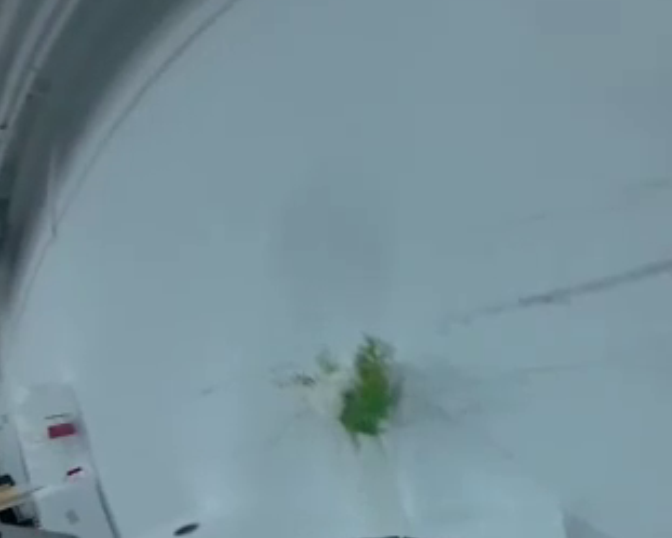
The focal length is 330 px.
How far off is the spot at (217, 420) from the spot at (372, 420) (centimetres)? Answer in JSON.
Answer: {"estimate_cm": 49.1}
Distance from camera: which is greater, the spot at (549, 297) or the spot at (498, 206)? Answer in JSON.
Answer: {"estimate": "spot at (498, 206)"}
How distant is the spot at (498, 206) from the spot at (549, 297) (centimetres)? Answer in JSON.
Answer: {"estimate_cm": 15.5}
